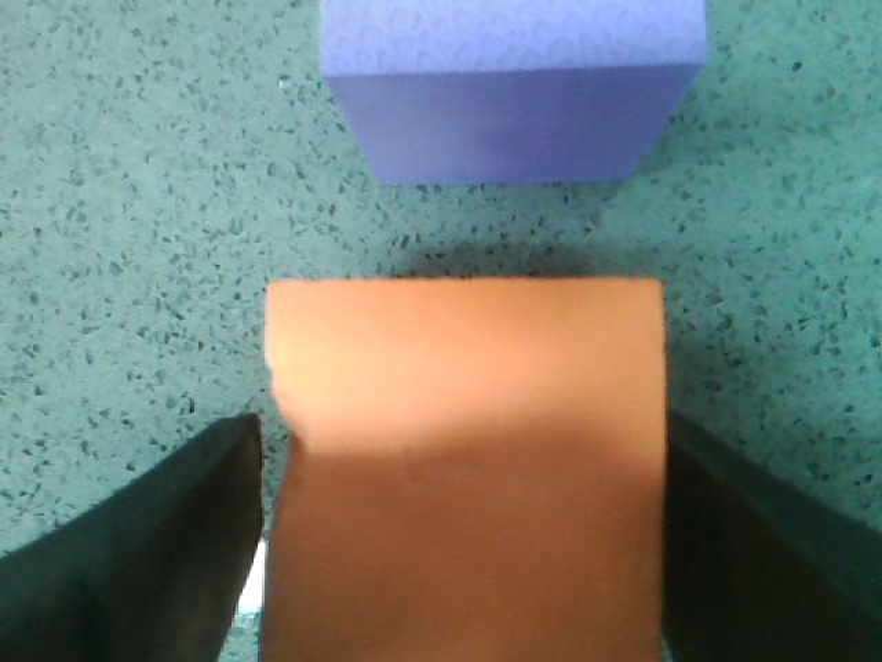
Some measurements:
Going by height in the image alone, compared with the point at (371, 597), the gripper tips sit higher.
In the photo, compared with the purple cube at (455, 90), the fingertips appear lower.
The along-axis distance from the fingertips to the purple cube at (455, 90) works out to 18 millimeters.
